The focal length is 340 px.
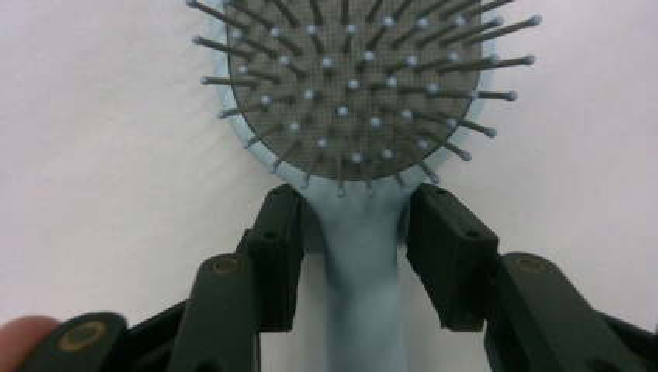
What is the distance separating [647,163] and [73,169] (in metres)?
0.20

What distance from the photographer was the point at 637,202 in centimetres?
11.8

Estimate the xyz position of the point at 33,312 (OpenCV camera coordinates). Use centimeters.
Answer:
(-11.2, 4.8, 12.7)

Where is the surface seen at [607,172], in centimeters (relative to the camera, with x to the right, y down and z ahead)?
(9.7, -0.5, 11.6)

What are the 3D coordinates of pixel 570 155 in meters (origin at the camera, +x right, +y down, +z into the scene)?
(0.083, -0.010, 0.115)

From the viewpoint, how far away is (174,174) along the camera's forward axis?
11.7cm

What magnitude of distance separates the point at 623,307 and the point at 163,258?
17.2 centimetres

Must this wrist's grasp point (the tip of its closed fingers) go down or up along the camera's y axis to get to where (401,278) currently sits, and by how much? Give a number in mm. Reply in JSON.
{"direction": "down", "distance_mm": 26}

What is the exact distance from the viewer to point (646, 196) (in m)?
0.12

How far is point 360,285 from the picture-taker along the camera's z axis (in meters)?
0.09

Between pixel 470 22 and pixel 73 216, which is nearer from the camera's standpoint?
pixel 470 22

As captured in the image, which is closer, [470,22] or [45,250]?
[470,22]

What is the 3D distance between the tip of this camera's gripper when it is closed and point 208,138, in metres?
0.06

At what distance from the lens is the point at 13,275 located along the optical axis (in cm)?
12.4

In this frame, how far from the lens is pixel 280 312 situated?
7.2 centimetres

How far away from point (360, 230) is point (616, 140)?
0.316ft

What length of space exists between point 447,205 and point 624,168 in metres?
0.08

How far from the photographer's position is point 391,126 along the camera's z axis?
0.269 feet

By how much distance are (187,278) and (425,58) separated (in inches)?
4.31

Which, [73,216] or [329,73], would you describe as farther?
[73,216]

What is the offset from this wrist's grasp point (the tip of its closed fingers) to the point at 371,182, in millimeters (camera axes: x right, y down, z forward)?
(1, -8, -26)

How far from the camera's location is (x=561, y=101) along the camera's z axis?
0.366 ft

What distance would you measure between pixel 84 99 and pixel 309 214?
8.6cm

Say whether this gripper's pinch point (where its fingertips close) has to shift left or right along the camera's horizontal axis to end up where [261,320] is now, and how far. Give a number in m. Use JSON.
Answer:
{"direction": "left", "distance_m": 0.024}

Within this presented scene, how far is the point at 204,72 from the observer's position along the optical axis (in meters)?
0.11
